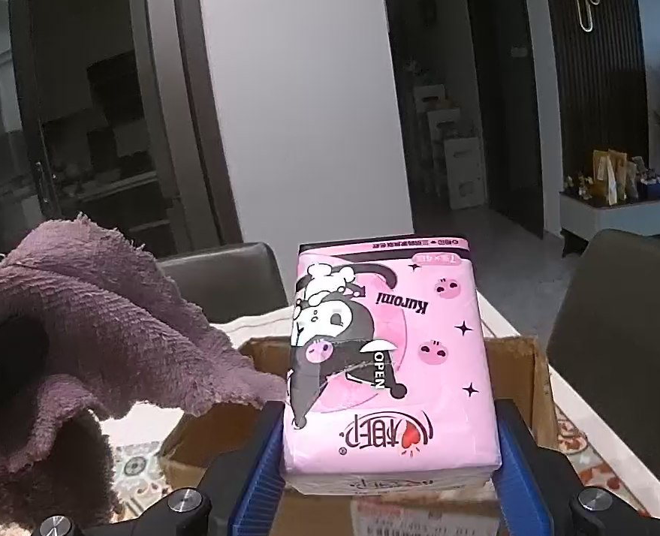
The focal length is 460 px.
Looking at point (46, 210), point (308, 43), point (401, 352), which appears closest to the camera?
point (401, 352)

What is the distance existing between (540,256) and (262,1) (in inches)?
84.06

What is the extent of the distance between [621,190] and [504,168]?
4.070ft

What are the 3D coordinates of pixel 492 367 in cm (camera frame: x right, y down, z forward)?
(11.4, 7.1, 31.0)

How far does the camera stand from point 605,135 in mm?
2277

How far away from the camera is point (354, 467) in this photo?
0.095m

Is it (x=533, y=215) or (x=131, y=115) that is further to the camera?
(x=131, y=115)

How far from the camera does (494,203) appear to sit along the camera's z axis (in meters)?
3.476

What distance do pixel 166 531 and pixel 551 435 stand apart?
214 mm

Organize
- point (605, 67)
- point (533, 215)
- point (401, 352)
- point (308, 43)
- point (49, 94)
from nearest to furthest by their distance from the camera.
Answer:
point (401, 352)
point (308, 43)
point (605, 67)
point (533, 215)
point (49, 94)

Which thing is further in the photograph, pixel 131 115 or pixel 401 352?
pixel 131 115

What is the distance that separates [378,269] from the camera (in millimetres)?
126

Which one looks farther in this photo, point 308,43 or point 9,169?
point 9,169

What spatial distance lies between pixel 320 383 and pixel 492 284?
244.8cm

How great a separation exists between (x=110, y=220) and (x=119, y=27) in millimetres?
1553

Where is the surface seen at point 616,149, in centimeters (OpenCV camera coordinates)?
(166.8, -72.9, 230.5)

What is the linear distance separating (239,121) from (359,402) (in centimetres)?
145.8

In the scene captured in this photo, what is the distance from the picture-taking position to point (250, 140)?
4.796 feet

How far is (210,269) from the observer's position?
0.803 m

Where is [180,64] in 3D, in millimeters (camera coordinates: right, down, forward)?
(-532, -702, 1440)

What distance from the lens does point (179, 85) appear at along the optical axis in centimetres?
148.5

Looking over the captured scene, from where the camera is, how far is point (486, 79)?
314.6 centimetres

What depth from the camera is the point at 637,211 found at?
202.7 centimetres
